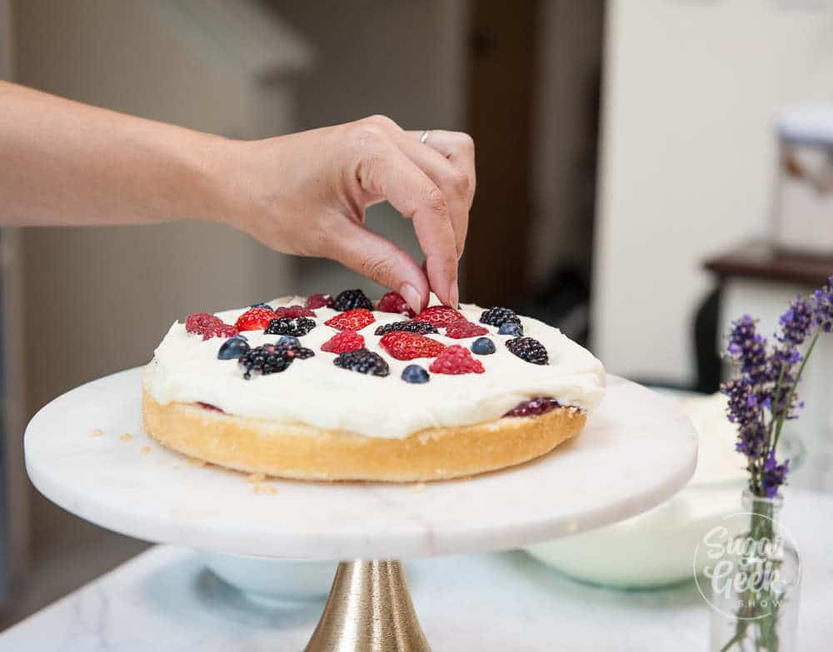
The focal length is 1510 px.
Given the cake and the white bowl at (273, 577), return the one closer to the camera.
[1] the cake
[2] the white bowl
[1] the cake
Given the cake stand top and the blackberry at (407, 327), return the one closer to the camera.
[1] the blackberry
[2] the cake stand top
[2] the cake stand top
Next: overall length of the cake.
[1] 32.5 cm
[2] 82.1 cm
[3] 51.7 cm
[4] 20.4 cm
[4] 20.4 cm
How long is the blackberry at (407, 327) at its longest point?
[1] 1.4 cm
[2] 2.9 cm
[2] 2.9 cm
